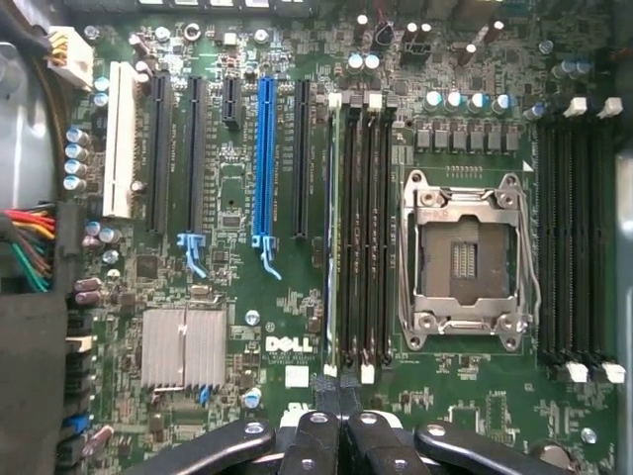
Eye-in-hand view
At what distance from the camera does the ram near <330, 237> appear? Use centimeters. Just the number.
21.2

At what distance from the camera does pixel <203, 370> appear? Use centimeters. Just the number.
21.2

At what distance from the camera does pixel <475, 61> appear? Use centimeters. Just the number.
23.0

